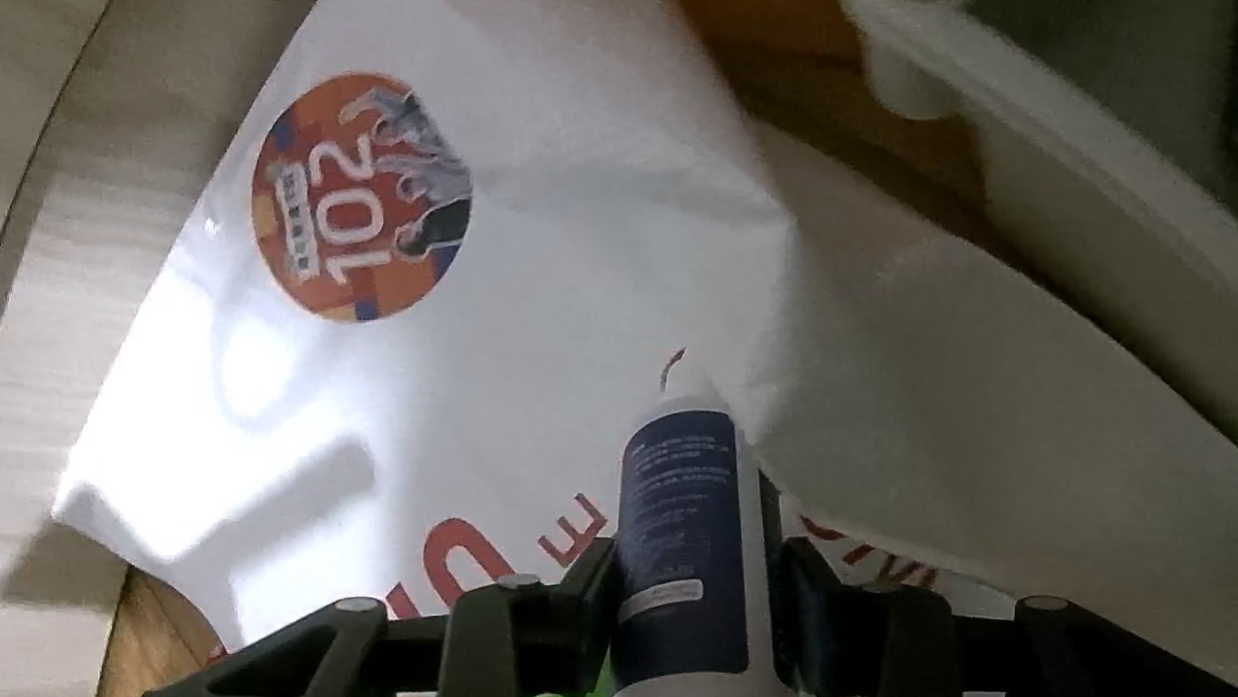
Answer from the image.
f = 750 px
the dark blue label - width = 2 cm
farther one between the dark blue label and the white bag = the white bag
